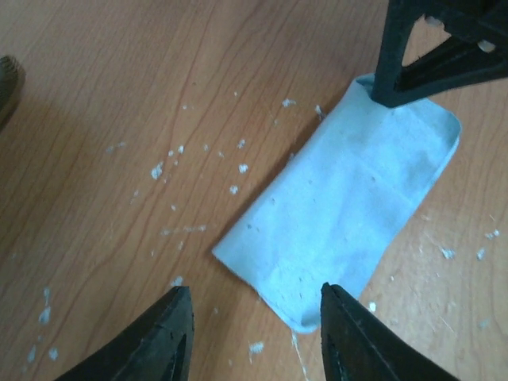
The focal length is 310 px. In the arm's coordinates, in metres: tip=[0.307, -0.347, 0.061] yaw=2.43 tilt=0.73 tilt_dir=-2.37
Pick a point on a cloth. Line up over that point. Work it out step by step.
Cloth: at (321, 225)
Where the gripper would land: (248, 298)
Error right in the picture ≈ 0.036 m
Error up in the picture ≈ 0.034 m
Picture right, in the arm's axes = (cos(yaw), sin(yaw)) = (cos(2.43), sin(2.43)) = (-0.757, 0.653)
Picture up, in the arm's axes = (-sin(yaw), cos(yaw)) = (-0.653, -0.757)
Move = error right × picture right + error up × picture up = 0.036 × (-0.757, 0.653) + 0.034 × (-0.653, -0.757) = (-0.049, -0.002) m
Goal = tip + move = (0.307, -0.347) + (-0.049, -0.002) = (0.258, -0.349) m
Distance to move = √((-0.049)² + (-0.002)²) = 0.049 m
Lined up before moving (within 0.02 m)? 0.049 ≥ 0.02, so no
